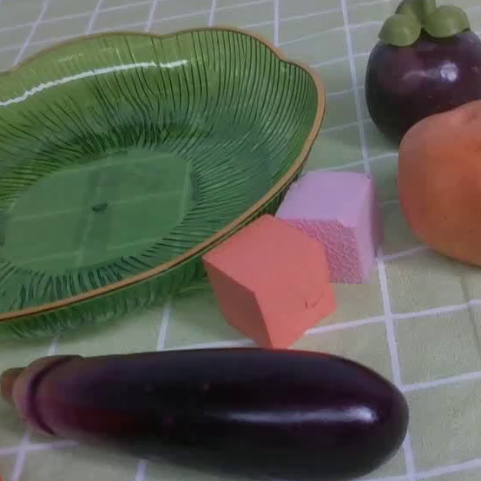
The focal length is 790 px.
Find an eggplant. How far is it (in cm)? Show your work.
Pixel: (269, 414)
Opposite edges: (197, 468), (209, 349)
Size in pixels = √((209 - 197)² + (468 - 349)²) = 120 px
Real size ≈ 3.9 cm
Depth = focal length · real size / size in pixels = 790 · 3.9 / 120 = 25.7 cm
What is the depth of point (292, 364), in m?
0.252
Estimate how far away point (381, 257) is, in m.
0.348
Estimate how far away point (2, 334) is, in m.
0.322
